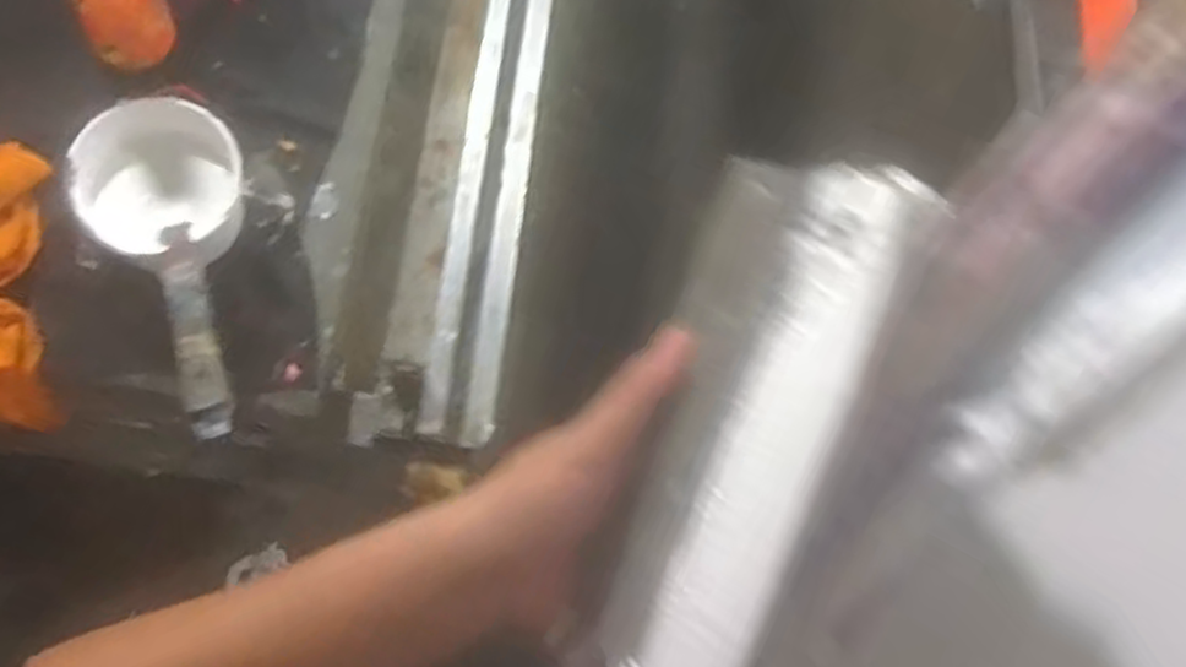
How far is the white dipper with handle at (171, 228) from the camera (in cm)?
60.1
